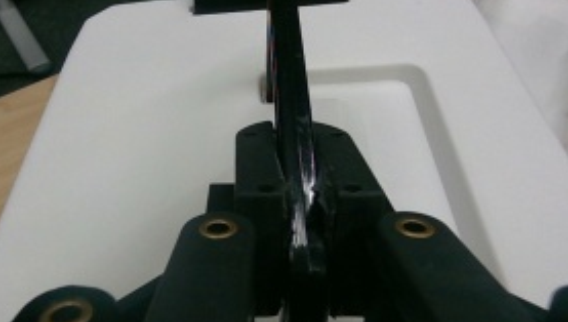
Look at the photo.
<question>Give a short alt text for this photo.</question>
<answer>Black gripper above a white surface</answer>
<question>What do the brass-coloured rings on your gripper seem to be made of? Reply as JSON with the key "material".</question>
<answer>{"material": "metal"}</answer>
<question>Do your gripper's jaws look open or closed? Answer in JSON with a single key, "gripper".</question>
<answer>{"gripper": "closed"}</answer>
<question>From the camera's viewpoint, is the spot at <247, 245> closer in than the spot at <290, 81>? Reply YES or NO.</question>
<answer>YES</answer>
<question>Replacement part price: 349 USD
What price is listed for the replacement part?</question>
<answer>The replacement part is listed at 349 USD.</answer>
